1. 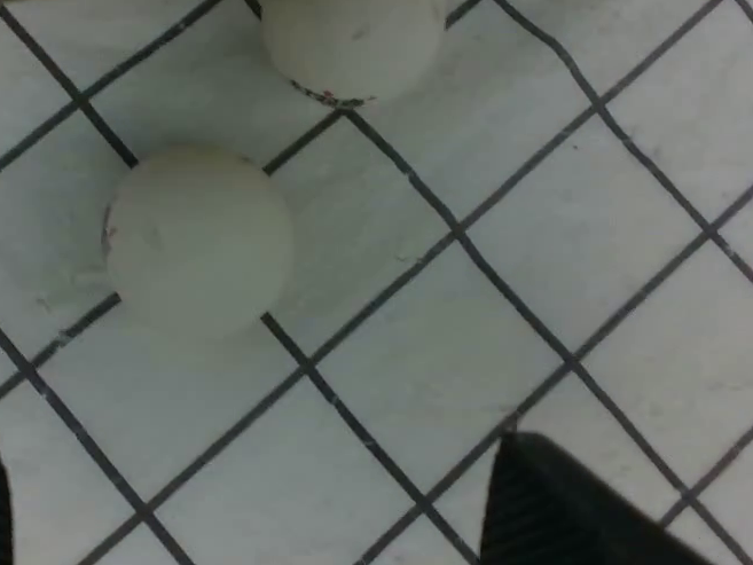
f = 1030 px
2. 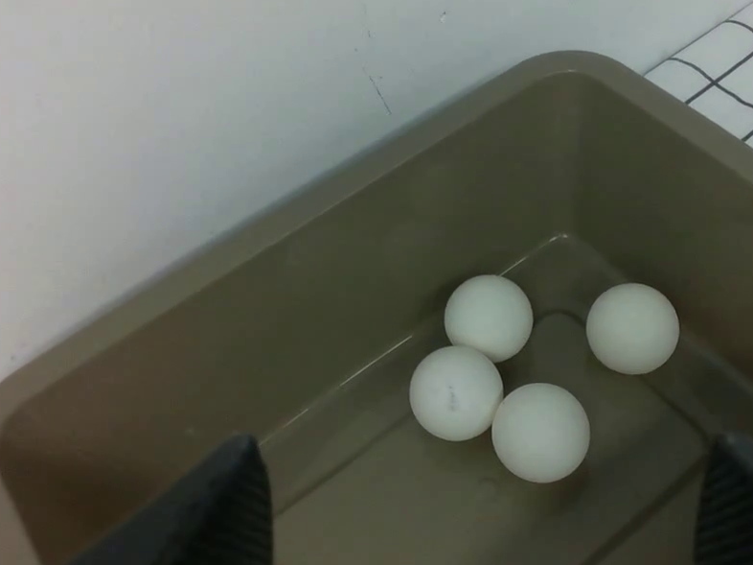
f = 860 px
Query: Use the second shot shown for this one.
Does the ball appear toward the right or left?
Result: right
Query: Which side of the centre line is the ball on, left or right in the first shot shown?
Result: left
